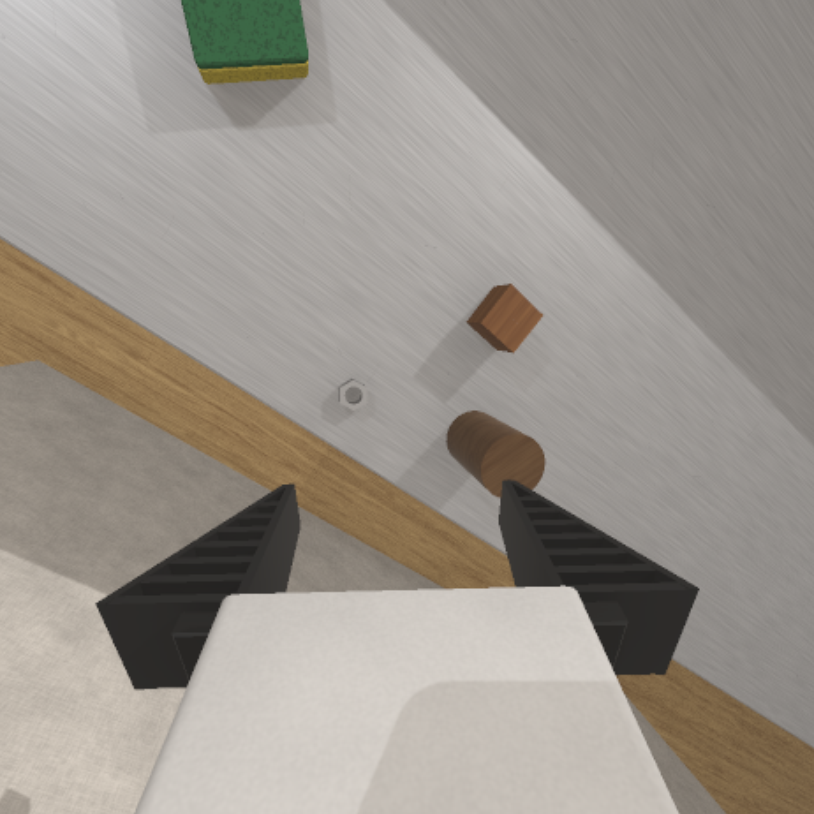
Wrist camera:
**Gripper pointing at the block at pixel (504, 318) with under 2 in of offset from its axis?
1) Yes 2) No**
2)

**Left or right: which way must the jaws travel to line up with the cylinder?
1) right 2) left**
1)

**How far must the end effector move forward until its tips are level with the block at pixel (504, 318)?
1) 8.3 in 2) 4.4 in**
1)

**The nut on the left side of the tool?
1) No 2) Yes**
2)

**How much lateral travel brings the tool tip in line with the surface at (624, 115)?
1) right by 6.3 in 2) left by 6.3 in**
1)

